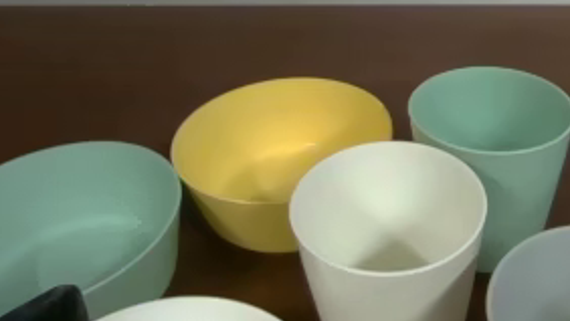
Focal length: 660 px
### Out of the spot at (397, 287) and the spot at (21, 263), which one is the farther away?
the spot at (21, 263)

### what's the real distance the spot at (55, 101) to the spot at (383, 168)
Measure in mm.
~321 mm

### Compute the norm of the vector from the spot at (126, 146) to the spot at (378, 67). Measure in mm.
~220 mm

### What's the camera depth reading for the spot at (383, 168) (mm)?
~289 mm

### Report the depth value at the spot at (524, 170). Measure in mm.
~271 mm

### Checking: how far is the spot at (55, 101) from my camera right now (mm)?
~527 mm

